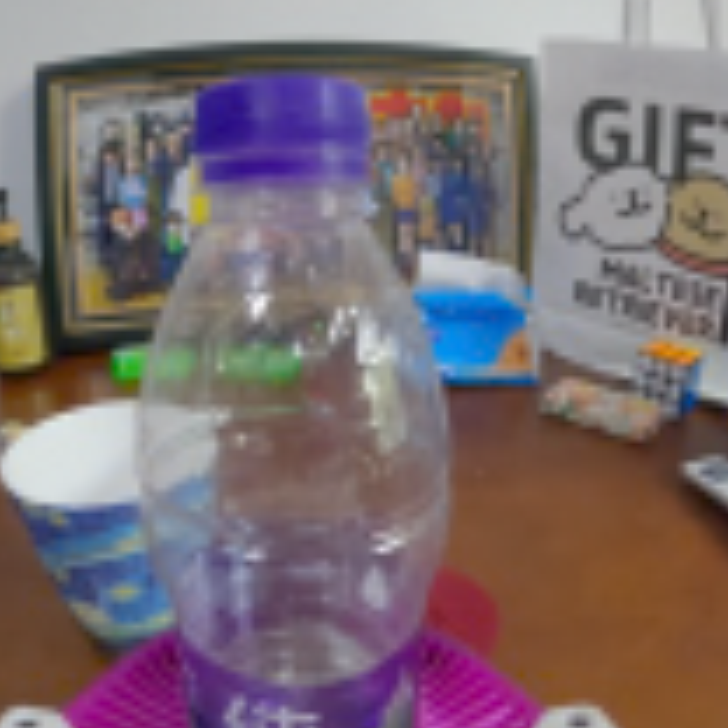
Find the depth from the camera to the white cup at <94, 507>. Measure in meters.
~0.196m.

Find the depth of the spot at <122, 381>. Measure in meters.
~0.587m.

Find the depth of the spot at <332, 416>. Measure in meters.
~0.085m.

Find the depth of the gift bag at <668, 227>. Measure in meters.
~0.538m.

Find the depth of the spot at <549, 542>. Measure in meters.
~0.360m.

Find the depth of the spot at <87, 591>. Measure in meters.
~0.220m.

